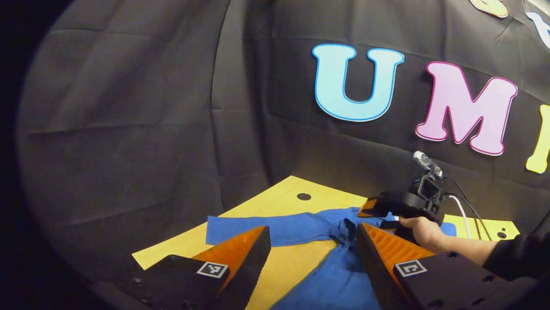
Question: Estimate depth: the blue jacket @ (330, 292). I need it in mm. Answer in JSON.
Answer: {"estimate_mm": 296}

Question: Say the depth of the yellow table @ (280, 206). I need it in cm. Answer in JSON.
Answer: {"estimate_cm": 65.1}

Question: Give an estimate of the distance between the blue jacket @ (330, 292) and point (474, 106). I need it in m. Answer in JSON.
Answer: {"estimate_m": 0.748}

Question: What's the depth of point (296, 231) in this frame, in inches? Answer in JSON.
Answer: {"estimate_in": 20.3}

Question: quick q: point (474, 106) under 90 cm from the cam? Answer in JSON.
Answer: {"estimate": true}

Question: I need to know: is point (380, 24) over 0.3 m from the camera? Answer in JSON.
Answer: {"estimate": true}

